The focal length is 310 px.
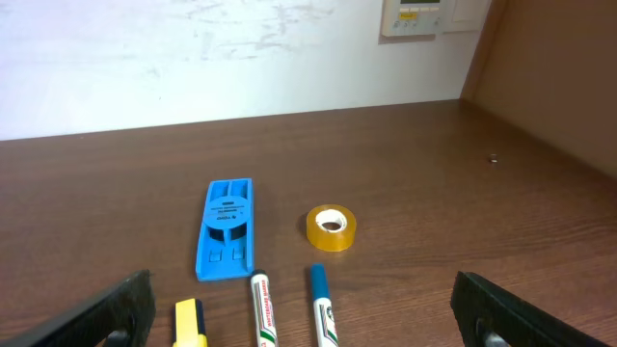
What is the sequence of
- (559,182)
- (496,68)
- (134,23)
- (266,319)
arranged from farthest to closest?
(496,68), (134,23), (559,182), (266,319)

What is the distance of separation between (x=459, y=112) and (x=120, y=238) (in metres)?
0.648

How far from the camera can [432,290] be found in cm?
28.9

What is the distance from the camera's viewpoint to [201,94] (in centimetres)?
57.9

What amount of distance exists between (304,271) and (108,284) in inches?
7.30

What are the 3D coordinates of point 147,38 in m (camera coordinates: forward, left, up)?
(0.507, 0.259, 0.220)

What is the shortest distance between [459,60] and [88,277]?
74.5 centimetres

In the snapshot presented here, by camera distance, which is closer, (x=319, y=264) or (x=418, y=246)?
(x=319, y=264)

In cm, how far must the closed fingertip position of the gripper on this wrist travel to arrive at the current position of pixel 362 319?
19.9

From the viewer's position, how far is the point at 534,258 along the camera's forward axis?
0.322 meters

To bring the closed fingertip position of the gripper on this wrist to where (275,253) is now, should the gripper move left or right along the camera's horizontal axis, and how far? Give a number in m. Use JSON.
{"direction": "left", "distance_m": 0.032}

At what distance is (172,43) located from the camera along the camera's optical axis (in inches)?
20.50

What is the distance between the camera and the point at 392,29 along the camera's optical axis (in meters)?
0.595

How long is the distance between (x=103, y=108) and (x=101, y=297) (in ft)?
1.924

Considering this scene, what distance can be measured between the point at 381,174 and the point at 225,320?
28.6 cm

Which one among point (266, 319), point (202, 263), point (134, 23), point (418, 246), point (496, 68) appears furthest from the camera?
point (496, 68)

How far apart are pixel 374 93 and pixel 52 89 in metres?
0.588

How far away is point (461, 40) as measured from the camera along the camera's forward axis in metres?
0.648

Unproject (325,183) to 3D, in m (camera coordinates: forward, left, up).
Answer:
(0.435, -0.027, -0.015)

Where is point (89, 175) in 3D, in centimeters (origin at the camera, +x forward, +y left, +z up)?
(44.7, 31.2, -0.5)

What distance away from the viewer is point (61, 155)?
497mm

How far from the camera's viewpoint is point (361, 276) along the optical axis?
303mm

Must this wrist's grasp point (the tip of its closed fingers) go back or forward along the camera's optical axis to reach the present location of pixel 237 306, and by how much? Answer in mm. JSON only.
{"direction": "forward", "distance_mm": 181}

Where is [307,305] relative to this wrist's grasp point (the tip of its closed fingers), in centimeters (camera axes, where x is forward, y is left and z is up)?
(18.2, -0.1, -8.3)

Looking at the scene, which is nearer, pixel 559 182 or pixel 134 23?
pixel 559 182

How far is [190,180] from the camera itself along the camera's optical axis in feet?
1.437
